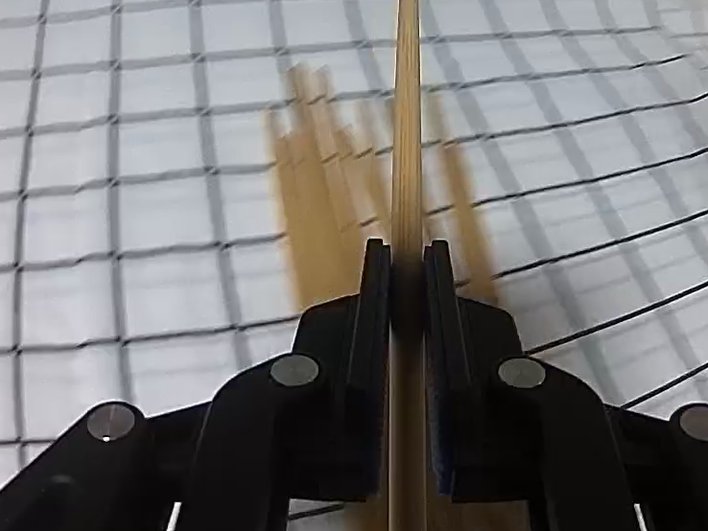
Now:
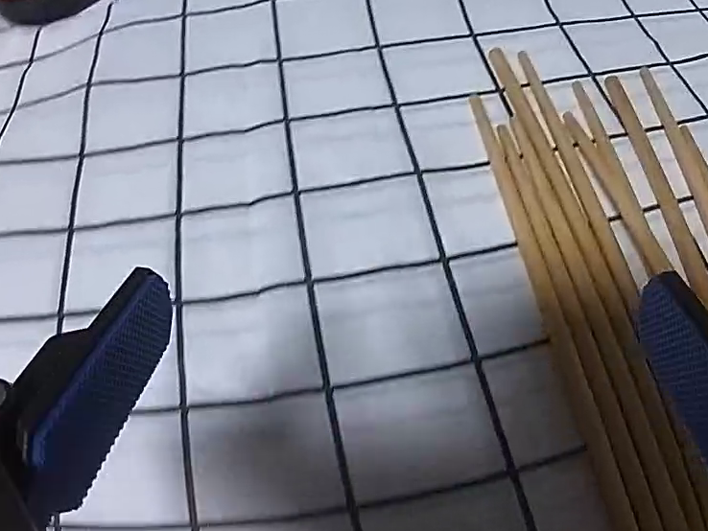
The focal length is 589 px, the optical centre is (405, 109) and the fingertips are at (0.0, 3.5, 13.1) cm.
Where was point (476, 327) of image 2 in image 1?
[242, 301]
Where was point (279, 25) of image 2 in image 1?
[120, 32]
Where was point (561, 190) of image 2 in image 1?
[324, 194]
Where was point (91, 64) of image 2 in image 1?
out of view
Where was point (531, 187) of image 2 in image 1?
[300, 190]
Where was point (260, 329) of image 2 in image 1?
[76, 291]
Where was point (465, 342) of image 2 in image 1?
[232, 313]
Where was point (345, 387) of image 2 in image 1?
[135, 341]
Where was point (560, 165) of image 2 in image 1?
[327, 174]
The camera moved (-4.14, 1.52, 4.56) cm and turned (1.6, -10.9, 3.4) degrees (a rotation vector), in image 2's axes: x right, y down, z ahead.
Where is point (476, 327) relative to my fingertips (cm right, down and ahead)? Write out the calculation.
In image 1: (242, 301)
Lens distortion: too large to triangulate
Estimated depth ≈ 18.2 cm
Right of the camera ≈ 2.3 cm
Down from the camera ≈ 7.1 cm
Offset = (right, down, depth) - fingertips = (2.3, 7.1, 18.2) - (0.0, 3.5, 13.1) = (2.3, 3.6, 5.1) cm
Between the fingers? no
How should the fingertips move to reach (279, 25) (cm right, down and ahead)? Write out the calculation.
In image 1: (120, 32)
Lens distortion: too large to triangulate
Estimated depth ≈ 28.3 cm
Right of the camera ≈ -6.2 cm
Down from the camera ≈ -4.2 cm
Offset = (right, down, depth) - fingertips = (-6.2, -4.2, 28.3) - (0.0, 3.5, 13.1) = (-6.2, -7.7, 15.2) cm
Between the fingers? no
